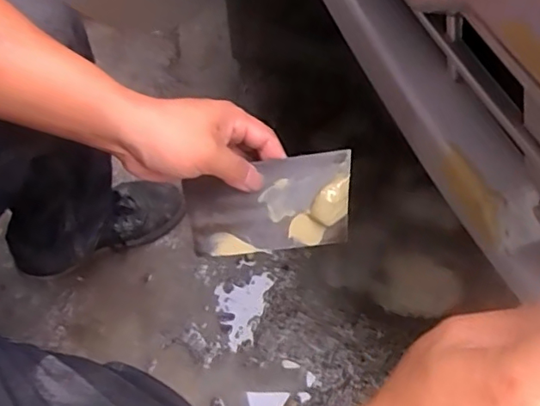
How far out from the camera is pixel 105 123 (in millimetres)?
388

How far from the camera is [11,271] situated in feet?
2.61

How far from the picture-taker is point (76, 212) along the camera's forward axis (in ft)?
2.22

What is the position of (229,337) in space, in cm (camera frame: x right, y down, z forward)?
(-5.7, 18.7, 75.3)

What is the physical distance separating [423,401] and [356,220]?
63.5 cm

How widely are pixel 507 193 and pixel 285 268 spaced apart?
1.588ft

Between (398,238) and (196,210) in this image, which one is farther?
(398,238)

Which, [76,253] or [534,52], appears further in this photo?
[76,253]

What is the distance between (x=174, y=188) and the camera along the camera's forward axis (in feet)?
2.75

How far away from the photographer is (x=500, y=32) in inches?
10.69

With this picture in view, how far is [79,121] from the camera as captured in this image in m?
0.39

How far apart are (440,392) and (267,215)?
237 millimetres

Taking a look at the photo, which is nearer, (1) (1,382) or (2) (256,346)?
(1) (1,382)

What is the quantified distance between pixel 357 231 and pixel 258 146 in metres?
0.45

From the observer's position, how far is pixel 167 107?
392mm

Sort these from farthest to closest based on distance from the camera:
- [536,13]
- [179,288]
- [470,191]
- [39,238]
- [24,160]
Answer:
[179,288] > [39,238] > [24,160] > [470,191] > [536,13]

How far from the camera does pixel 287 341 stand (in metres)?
0.76

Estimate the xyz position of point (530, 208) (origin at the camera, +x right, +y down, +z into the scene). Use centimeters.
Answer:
(16.4, 0.4, 34.1)

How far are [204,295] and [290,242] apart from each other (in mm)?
384

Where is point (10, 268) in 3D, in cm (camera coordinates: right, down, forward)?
(-38.2, 9.7, 79.8)

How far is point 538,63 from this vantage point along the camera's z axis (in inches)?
10.02

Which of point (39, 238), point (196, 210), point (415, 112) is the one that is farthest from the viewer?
point (39, 238)

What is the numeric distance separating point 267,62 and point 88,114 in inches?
29.68
